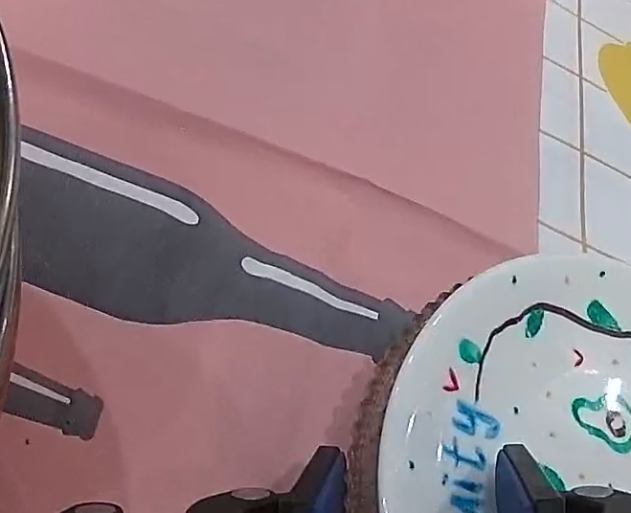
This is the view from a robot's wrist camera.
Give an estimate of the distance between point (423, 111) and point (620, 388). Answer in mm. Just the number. 118
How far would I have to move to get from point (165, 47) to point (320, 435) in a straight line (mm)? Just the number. 133
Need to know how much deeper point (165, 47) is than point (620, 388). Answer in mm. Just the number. 36
